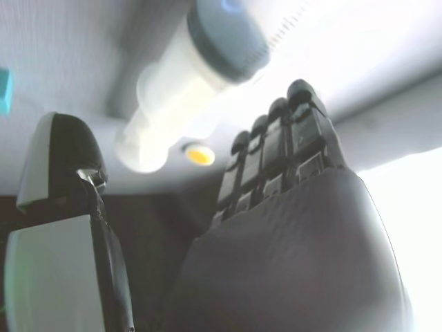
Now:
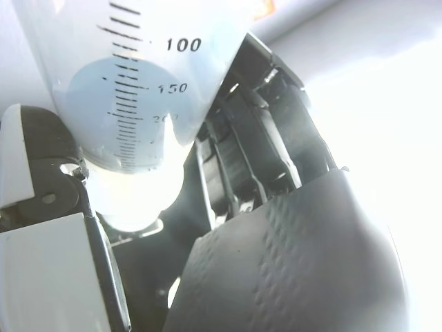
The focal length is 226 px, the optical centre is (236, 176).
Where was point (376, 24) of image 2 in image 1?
[410, 123]
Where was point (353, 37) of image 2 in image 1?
[390, 133]
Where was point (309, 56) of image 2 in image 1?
[350, 147]
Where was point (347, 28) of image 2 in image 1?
[383, 126]
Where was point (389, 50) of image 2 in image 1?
[427, 144]
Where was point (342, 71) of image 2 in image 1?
[384, 161]
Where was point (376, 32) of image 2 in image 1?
[411, 130]
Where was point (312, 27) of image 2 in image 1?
[350, 124]
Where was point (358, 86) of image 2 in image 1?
[402, 174]
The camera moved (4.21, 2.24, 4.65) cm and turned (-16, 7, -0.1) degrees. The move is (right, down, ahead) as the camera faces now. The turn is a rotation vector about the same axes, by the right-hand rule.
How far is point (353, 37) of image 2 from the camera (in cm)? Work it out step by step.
In image 1: (390, 133)
Lens distortion: small
Corrected for the turn = (390, 133) rotated by (16, -7, 0.1) degrees = (365, 68)
Parallax in y = 68 - 37 = 31 px
Pixels from centre = 68 - 176 = -108 px
Depth = (focal length * move down - pixels from centre * move ahead) / parallax = (226 * 2.24 - (-108) * 4.65) / 31 = (506.24 - (-502.2)) / 31 = 1008.44 / 31 = 32.5 cm
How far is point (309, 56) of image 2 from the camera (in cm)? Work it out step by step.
In image 1: (350, 147)
Lens distortion: small
Corrected for the turn = (350, 147) rotated by (16, -7, 0.1) degrees = (324, 82)
Parallax in y = 82 - 56 = 26 px
Pixels from centre = 82 - 176 = -94 px
Depth = (focal length * move down - pixels from centre * move ahead) / parallax = (226 * 2.24 - (-94) * 4.65) / 26 = (506.24 - (-437.1)) / 26 = 943.34 / 26 = 36.3 cm
